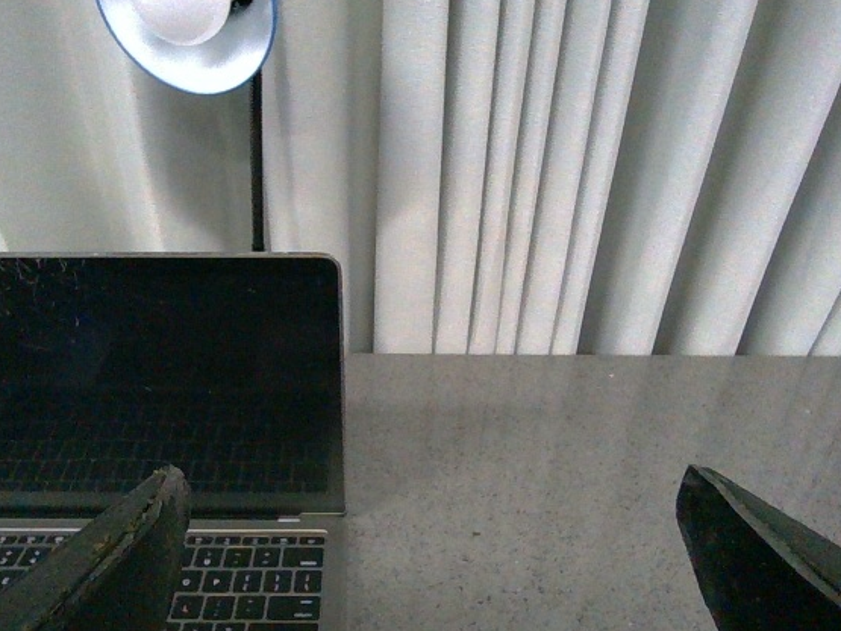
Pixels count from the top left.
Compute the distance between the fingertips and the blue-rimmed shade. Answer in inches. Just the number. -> 14.6
